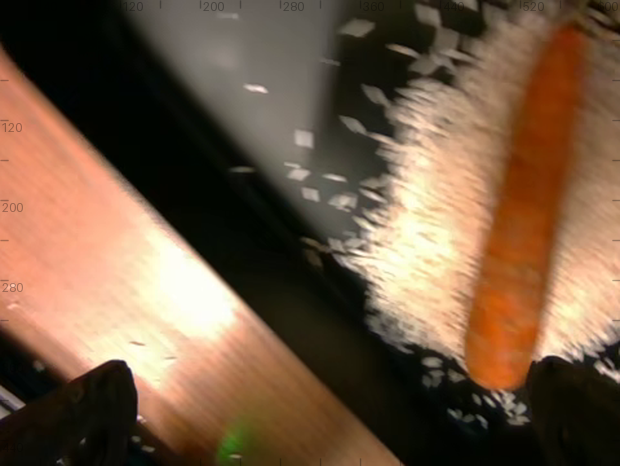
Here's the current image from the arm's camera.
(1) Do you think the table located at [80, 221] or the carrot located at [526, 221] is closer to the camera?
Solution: The carrot
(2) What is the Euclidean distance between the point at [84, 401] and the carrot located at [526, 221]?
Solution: 12.6 cm
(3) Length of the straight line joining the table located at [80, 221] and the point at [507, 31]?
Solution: 18.1 cm
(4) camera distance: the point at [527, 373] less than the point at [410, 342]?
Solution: Yes
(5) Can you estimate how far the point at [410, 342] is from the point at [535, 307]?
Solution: 5.8 cm
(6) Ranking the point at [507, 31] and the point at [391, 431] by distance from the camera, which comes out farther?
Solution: The point at [391, 431]
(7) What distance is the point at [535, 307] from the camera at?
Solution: 13.9 cm
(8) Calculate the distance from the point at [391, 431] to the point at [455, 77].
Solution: 13.4 cm
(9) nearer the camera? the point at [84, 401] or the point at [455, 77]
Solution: The point at [84, 401]
